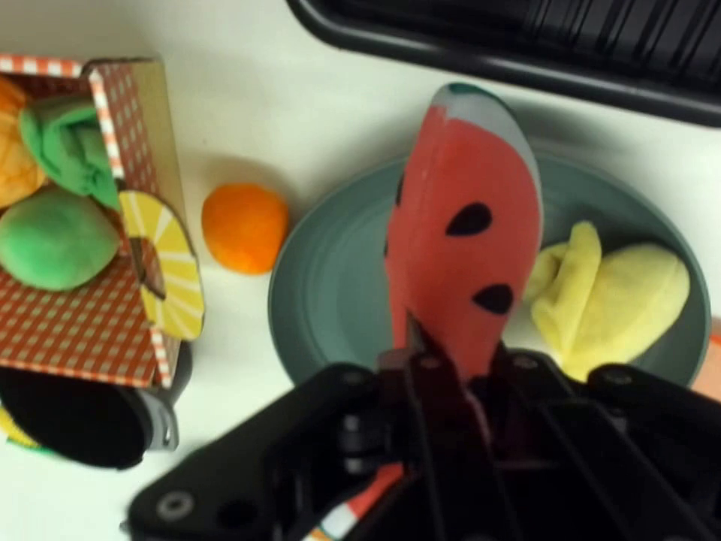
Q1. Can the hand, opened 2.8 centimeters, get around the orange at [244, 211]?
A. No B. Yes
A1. A

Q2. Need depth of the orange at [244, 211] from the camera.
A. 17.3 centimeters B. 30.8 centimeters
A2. B

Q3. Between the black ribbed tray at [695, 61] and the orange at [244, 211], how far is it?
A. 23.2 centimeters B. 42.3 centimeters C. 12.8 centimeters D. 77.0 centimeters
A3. A

